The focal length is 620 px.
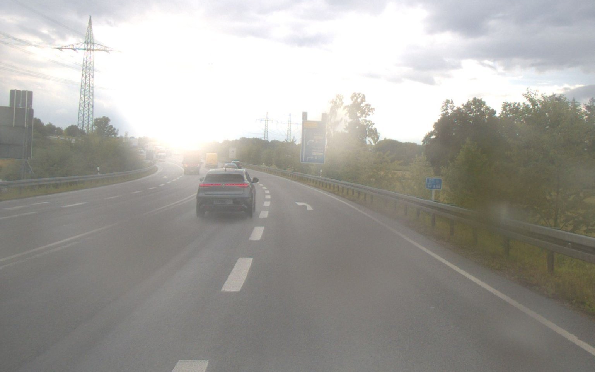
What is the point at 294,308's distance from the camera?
721 centimetres

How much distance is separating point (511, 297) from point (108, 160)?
212 ft

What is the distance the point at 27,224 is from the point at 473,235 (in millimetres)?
11844

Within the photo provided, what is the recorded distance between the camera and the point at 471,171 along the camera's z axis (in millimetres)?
34436

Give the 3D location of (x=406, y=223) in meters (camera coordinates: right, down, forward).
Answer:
(3.21, 1.04, 18.36)

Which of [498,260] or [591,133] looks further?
[591,133]

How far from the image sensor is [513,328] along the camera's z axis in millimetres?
6207

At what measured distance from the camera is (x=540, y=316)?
6.63 metres

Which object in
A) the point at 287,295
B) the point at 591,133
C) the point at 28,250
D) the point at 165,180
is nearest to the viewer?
the point at 287,295

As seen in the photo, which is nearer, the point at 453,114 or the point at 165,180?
the point at 165,180

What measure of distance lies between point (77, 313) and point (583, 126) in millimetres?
22404

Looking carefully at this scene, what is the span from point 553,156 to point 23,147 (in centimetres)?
2800

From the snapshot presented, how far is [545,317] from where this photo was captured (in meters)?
6.64

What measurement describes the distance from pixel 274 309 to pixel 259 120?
209 feet

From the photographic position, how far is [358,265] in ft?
33.2

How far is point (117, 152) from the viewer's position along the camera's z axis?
80.1 metres

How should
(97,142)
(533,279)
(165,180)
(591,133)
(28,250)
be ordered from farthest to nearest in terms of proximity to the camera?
(97,142) > (591,133) > (165,180) > (28,250) > (533,279)

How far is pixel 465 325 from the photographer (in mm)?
6291

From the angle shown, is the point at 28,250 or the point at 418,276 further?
the point at 28,250

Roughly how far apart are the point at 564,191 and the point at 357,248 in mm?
15674

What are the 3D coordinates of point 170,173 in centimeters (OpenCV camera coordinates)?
(-371, -35, 1822)

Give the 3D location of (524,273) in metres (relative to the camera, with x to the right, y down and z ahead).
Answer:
(3.53, 1.30, 9.70)

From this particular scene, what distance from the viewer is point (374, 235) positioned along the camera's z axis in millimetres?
14543
